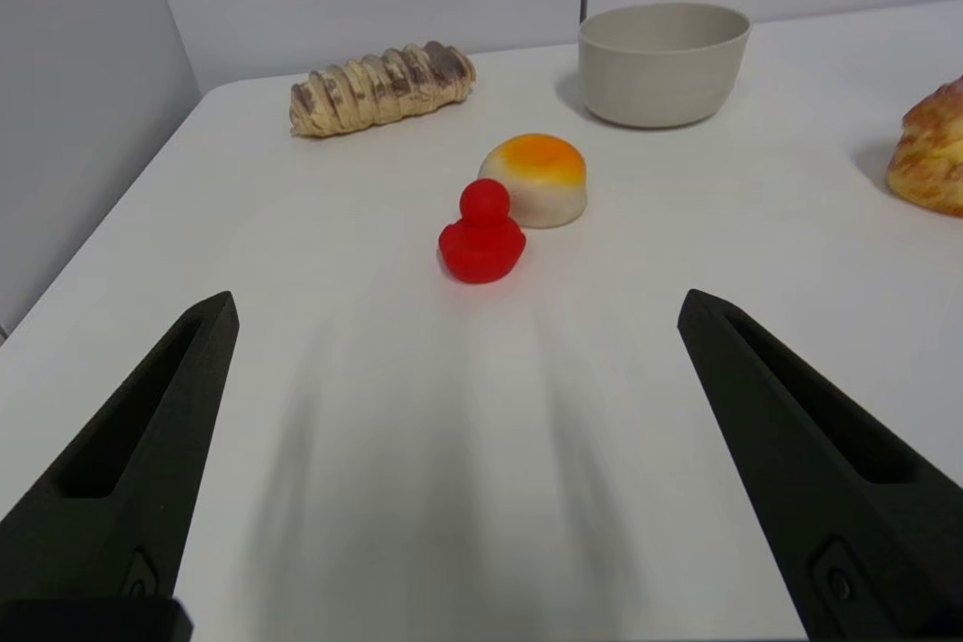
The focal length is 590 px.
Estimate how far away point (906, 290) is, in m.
0.268
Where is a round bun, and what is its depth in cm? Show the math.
Position in the image: (942, 171)
Endpoints: (942, 87), (942, 212)
Apparent size = 212 - 87 = 125 px
Real size: about 6.5 cm
Depth = focal length * real size / apparent size = 590 * 6.5 / 125 = 30.7 cm
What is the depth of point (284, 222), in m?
0.385
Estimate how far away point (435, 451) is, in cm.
23.4
